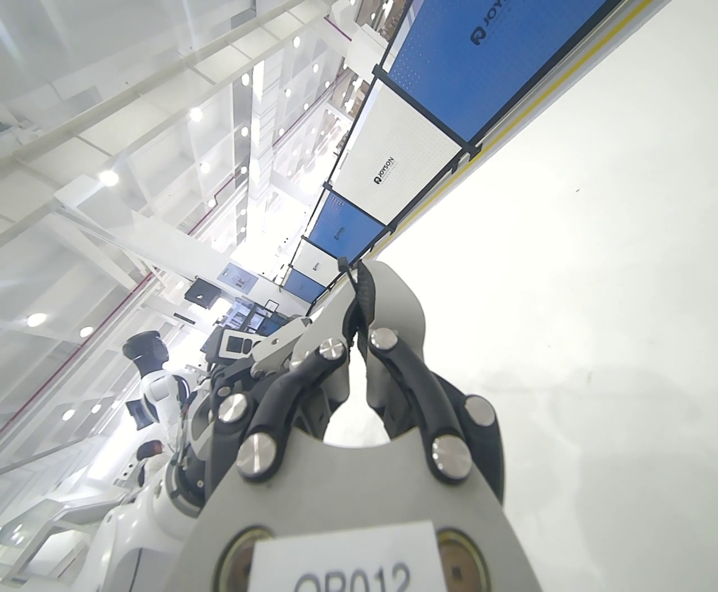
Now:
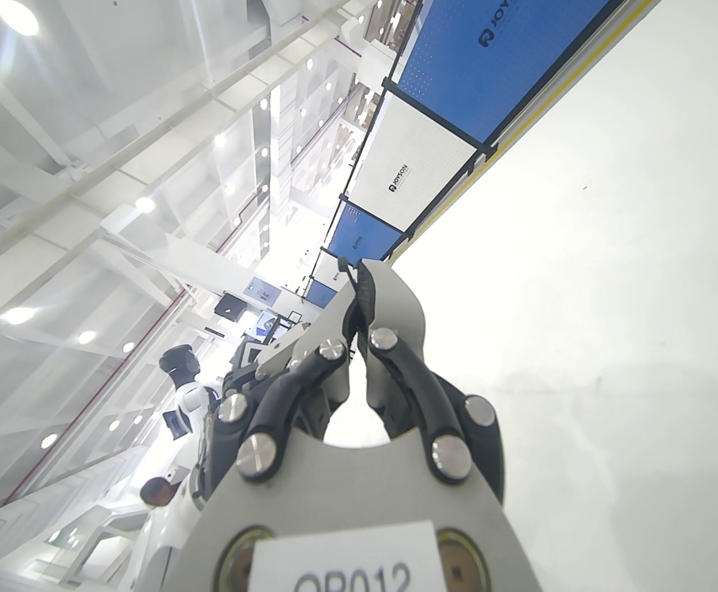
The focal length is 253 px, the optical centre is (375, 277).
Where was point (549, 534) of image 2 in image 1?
[529, 528]
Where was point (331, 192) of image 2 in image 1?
[314, 179]
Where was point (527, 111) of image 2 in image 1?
[512, 114]
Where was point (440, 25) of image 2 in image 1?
[435, 16]
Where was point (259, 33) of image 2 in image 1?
[243, 2]
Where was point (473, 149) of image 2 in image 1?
[458, 147]
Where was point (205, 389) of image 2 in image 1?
[174, 377]
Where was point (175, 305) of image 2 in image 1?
[140, 288]
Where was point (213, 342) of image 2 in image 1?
[183, 329]
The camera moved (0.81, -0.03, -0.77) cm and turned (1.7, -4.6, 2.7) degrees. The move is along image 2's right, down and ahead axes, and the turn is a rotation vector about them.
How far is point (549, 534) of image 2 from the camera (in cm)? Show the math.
In image 1: (529, 528)
Lens distortion: small
With the camera's turn undone = (529, 528) rotated by (-1.7, 4.6, -2.7) degrees = (577, 550)
Parallax in x = 577 - 549 = 28 px
Pixels from centre = 577 - 375 = 202 px
Depth = (focal length · move right - pixels from centre · move ahead) / parallax = (253 · 0.81 - 202 · (-0.77)) / 28 = (204.93 - (-155.54)) / 28 = 360.47 / 28 = 12.9 cm
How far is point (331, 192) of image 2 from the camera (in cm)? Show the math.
In image 1: (314, 179)
Lens distortion: small
With the camera's turn undone = (314, 179) rotated by (-1.7, 4.6, -2.7) degrees = (331, 191)
Parallax in y = 191 - 192 = -1 px, too small to triangulate
Depth ≈ 576.2 cm
